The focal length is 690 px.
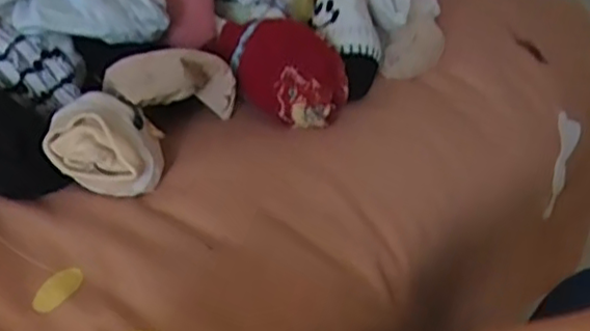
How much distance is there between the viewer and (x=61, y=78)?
0.451m

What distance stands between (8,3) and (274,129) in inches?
7.34

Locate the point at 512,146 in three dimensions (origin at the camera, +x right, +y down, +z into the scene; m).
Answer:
(0.180, -0.015, 0.566)

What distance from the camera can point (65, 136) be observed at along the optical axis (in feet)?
1.292

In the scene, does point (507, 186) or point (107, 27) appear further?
point (507, 186)

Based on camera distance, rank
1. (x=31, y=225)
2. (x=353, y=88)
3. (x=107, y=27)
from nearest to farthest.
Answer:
(x=31, y=225) < (x=107, y=27) < (x=353, y=88)

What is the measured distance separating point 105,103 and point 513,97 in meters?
0.371

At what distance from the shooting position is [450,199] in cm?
47.3

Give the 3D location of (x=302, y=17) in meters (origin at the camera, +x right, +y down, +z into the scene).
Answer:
(0.006, -0.120, 0.558)

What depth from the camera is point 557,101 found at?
0.728m

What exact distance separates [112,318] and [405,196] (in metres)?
0.209

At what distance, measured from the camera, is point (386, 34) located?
0.575 metres

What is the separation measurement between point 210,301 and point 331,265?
0.079 metres

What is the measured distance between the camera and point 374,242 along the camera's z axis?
1.355ft

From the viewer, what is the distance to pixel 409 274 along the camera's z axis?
16.15 inches

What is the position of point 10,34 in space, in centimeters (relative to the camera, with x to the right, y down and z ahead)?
(-17.8, -8.2, 43.8)

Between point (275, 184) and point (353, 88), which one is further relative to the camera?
point (353, 88)

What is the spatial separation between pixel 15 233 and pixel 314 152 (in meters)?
0.187

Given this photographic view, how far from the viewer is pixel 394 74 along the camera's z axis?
1.867 feet

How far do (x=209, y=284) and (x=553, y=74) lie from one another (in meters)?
0.495

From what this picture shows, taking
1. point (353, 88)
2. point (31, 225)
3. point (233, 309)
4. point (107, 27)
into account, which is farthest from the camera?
point (353, 88)

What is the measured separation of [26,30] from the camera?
438 mm

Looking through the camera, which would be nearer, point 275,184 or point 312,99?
point 275,184
